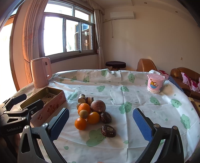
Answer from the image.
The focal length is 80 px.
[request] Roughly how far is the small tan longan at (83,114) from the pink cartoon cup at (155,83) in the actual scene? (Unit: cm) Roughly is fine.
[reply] 35 centimetres.
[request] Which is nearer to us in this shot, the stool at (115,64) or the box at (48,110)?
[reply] The box.
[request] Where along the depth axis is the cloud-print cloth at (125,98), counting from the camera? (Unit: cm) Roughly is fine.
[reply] 31 centimetres.
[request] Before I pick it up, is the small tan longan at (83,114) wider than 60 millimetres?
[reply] No.
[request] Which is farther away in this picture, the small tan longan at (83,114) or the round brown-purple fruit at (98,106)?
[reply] The round brown-purple fruit.
